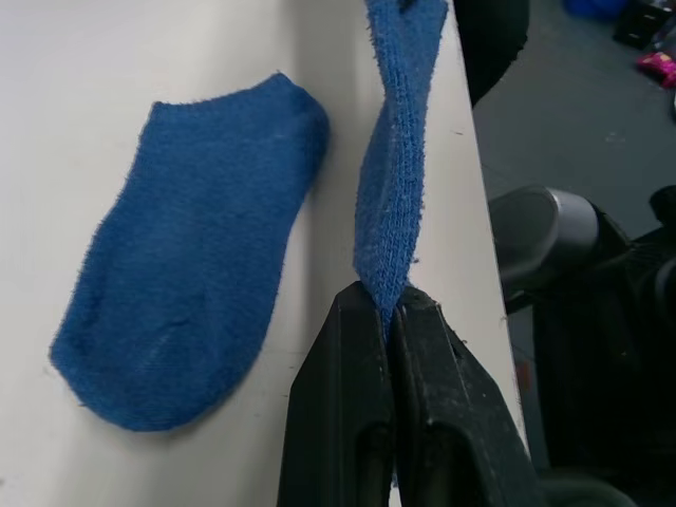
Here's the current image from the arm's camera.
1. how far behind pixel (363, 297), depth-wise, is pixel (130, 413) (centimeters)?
Around 4.5 centimeters, I think.
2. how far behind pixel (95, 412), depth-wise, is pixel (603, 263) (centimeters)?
Around 20.4 centimeters, I think.
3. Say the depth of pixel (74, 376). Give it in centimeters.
Roughly 12.9 centimeters.
